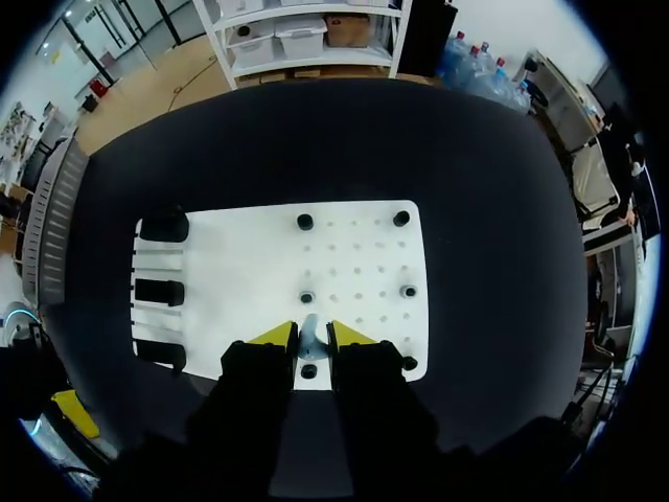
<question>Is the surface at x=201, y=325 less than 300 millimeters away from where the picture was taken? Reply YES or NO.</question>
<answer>YES</answer>
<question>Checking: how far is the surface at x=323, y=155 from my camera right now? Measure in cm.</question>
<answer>20 centimeters</answer>
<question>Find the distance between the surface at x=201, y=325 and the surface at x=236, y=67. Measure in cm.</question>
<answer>163 centimeters</answer>
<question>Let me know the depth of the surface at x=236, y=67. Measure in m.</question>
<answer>1.07 meters</answer>
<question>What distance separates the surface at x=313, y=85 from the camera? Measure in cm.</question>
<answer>23 centimeters</answer>
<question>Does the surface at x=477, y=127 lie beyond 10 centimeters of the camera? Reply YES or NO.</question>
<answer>YES</answer>
